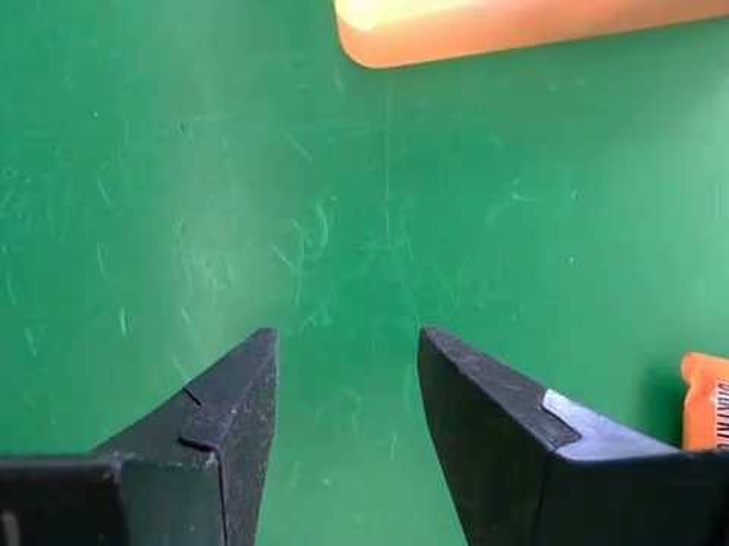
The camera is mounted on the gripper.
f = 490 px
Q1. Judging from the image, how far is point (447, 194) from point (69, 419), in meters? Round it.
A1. 0.22

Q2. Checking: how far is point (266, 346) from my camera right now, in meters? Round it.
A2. 0.09

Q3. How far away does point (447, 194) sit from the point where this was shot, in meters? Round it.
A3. 0.26

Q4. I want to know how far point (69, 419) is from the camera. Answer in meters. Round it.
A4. 0.23

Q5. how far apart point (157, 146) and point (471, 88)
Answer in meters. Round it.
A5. 0.16

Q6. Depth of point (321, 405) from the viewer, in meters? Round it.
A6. 0.24

